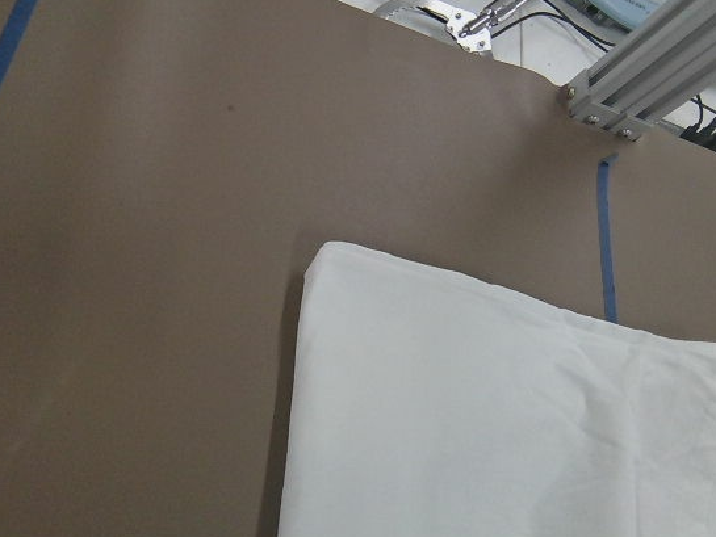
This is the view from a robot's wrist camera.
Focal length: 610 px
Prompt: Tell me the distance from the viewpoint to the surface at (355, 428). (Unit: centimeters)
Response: roughly 31.9 cm

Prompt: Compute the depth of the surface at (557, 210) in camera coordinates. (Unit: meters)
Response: roughly 0.432 m

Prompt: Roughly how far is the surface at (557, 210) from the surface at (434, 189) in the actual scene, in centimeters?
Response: roughly 9.9 cm

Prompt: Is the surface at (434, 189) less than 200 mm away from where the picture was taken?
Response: nope

